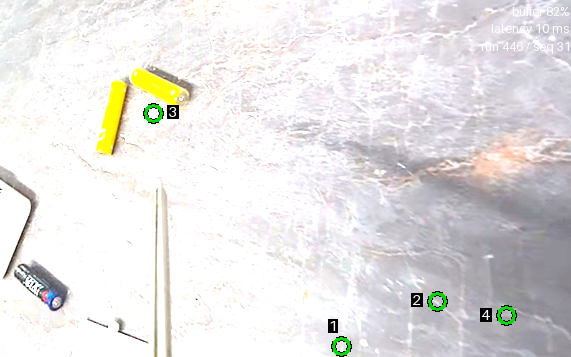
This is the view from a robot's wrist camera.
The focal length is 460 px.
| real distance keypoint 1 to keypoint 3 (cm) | 14.7 |
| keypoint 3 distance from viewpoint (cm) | 25.3 |
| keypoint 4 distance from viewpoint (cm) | 17.0 |
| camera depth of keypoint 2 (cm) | 17.8 |
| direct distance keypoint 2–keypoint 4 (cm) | 1.9 |
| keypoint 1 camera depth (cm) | 18.5 |
